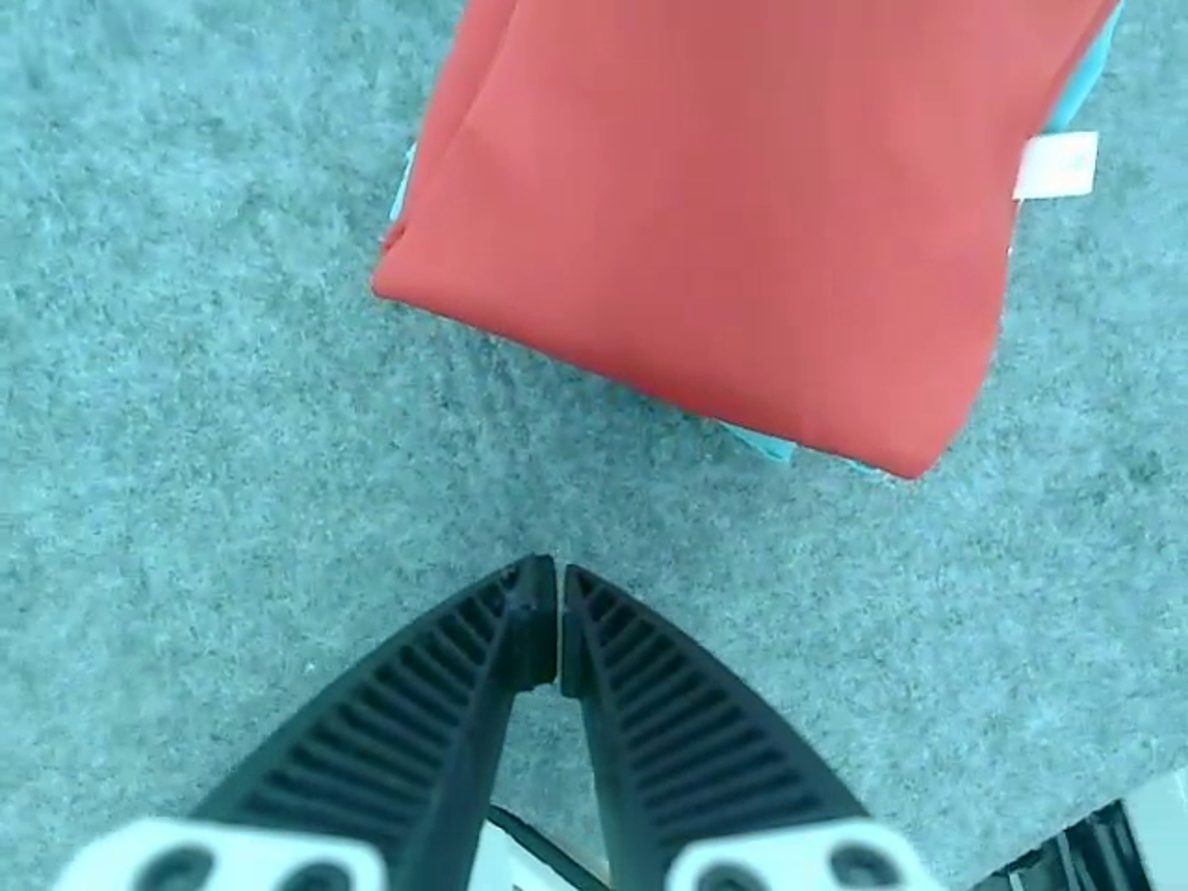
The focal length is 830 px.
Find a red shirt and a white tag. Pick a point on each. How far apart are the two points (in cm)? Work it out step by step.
Red shirt: at (745, 205), depth ≈ 19.4 cm
White tag: at (1057, 166), depth ≈ 20.0 cm
Gap across the image ≈ 7.6 cm
Depth gap = 20.0 - 19.4 = 0.6 cm
Distance = sqrt(gap across the image^2 + depth gap^2) = sqrt(7.6^2 + 0.6^2) = 7.6 cm
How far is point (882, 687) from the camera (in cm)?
27.4
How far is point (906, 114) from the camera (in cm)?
19.4
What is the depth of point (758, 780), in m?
0.088
